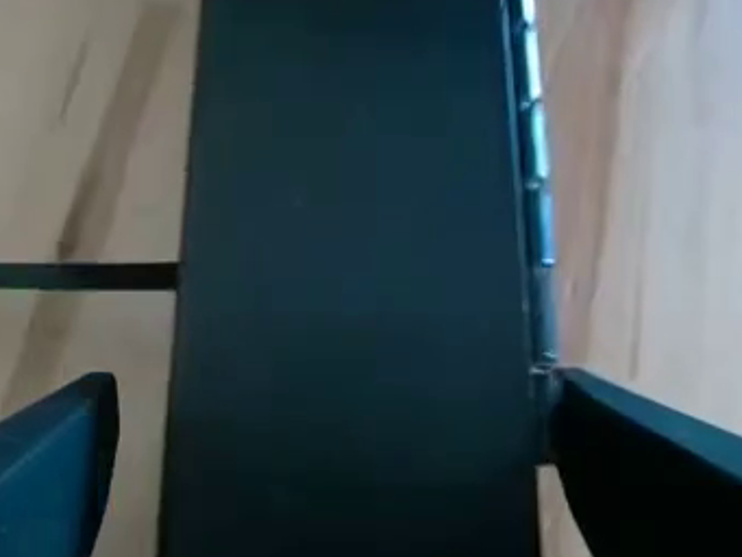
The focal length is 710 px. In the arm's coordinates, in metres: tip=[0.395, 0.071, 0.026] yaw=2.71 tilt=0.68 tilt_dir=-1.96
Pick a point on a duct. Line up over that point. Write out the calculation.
Duct: pixel (351, 220)
Going straight down, the gripper lands at: (336, 406)
Offset right in the picture ≈ 0.002 m
Offset up in the picture ≈ 0.026 m
Picture right, in the arm's axes = (cos(yaw), sin(yaw)) = (cos(2.71), sin(2.71)) = (-0.908, 0.418)
Picture up, in the arm's axes = (-sin(yaw), cos(yaw)) = (-0.418, -0.908)
Move = offset right * picture right + offset up * picture up = 0.002 * (-0.908, 0.418) + 0.026 * (-0.418, -0.908) = (-0.013, -0.023) m
New position = tip + move = (0.395, 0.071) + (-0.013, -0.023) = (0.382, 0.048) m
Distance to move = sqrt((-0.013)^2 + (-0.023)^2) = 0.026 m
Lined up already (within 0.02 m)? 0.026 >= 0.02, so no
